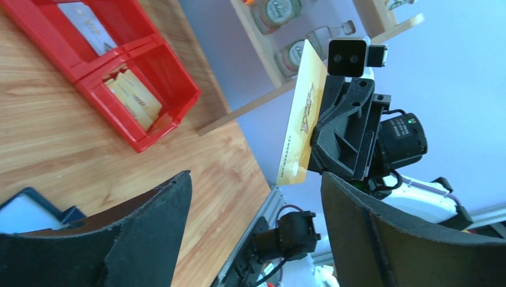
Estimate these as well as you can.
> In this image, is the red plastic bin at (x=151, y=61) narrower than 6.7 cm?
nope
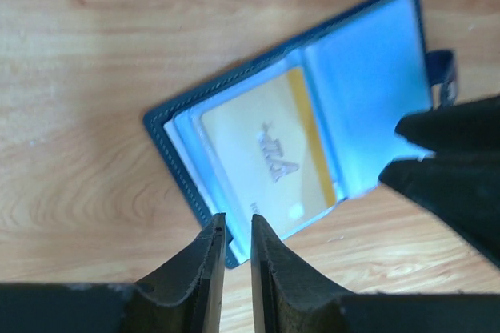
> In this image, is the yellowish credit card narrower than 8.3 cm?
yep
